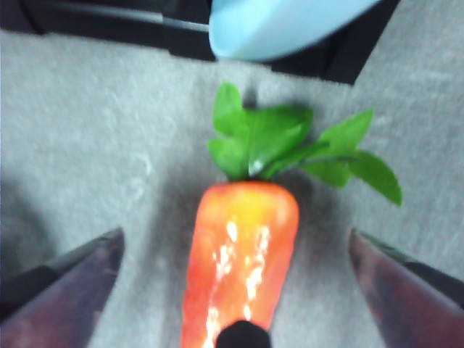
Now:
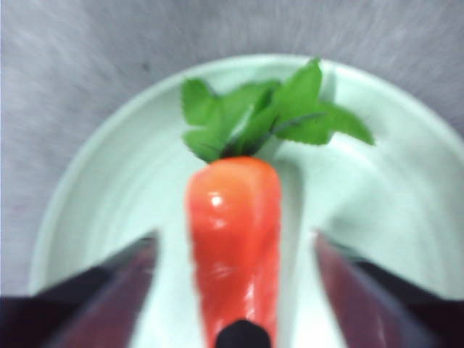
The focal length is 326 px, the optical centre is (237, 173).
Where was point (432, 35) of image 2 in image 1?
out of view
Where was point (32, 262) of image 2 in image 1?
out of view
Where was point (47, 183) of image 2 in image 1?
out of view
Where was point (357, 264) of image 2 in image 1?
on the gripper
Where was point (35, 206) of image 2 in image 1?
out of view
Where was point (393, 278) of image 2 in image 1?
on the gripper
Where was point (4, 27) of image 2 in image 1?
out of view
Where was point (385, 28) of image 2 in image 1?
out of view
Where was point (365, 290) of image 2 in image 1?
on the gripper
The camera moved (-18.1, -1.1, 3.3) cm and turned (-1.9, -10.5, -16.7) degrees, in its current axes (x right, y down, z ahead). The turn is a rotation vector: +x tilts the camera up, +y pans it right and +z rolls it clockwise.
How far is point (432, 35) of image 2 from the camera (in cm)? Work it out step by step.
Match in image 1: out of view, so can't triangulate
Depth ~ 15.9 cm
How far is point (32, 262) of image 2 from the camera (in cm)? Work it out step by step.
Match in image 1: out of view, so can't triangulate
Depth ~ 17.8 cm
